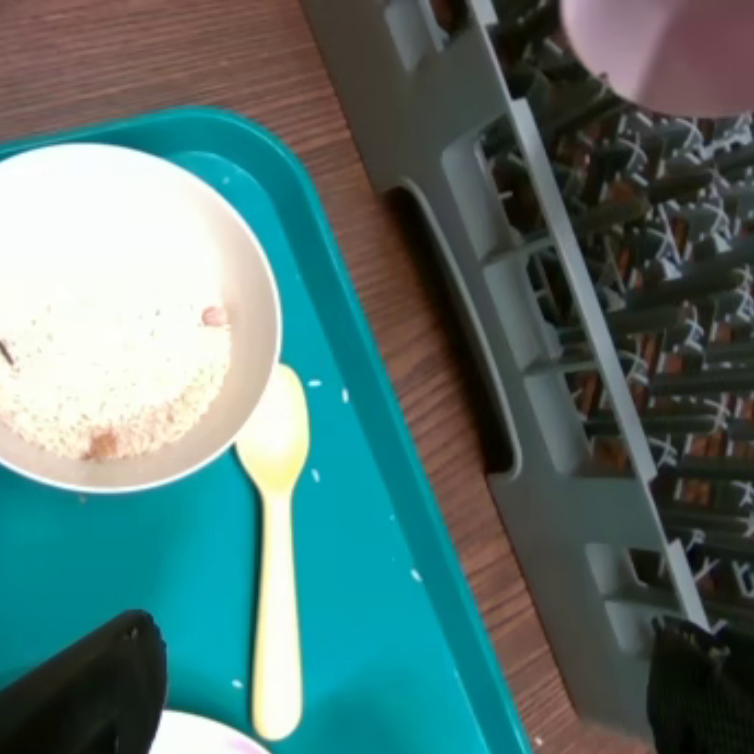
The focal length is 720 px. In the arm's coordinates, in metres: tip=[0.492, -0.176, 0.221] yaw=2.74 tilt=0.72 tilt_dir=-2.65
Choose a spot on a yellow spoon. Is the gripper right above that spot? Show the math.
Yellow spoon: pixel (272, 439)
Spot straight below the gripper: (139, 514)
Gap right in the image ≈ 0.052 m
Gap up in the image ≈ 0.032 m
Image right, in the arm's axes = (cos(yaw), sin(yaw)) = (cos(2.74), sin(2.74)) = (-0.920, 0.391)
Image up, in the arm's axes = (-sin(yaw), cos(yaw)) = (-0.391, -0.920)
Move = gap right · image right + gap up · image up = 0.052 · (-0.920, 0.391) + 0.032 · (-0.391, -0.920) = (-0.060, -0.009) m
New position = tip + move = (0.492, -0.176) + (-0.060, -0.009) = (0.432, -0.185) m
Length of the move = √((-0.060)² + (-0.009)²) = 0.061 m
Lined up (within 0.02 m)? 0.061 ≥ 0.02, so no
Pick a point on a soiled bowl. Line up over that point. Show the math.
Soiled bowl: pixel (80, 204)
Spot straight below the gripper: (139, 514)
Gap right in the image ≈ -0.030 m
Gap up in the image ≈ 0.116 m
Image right, in the arm's axes = (cos(yaw), sin(yaw)) = (cos(2.74), sin(2.74)) = (-0.920, 0.391)
Image up, in the arm's axes = (-sin(yaw), cos(yaw)) = (-0.391, -0.920)
Move = gap right · image right + gap up · image up = -0.030 · (-0.920, 0.391) + 0.116 · (-0.391, -0.920) = (-0.018, -0.118) m
New position = tip + move = (0.492, -0.176) + (-0.018, -0.118) = (0.474, -0.294) m
Length of the move = √((-0.018)² + (-0.118)²) = 0.119 m
Lined up already (within 0.02 m)? 0.119 ≥ 0.02, so no
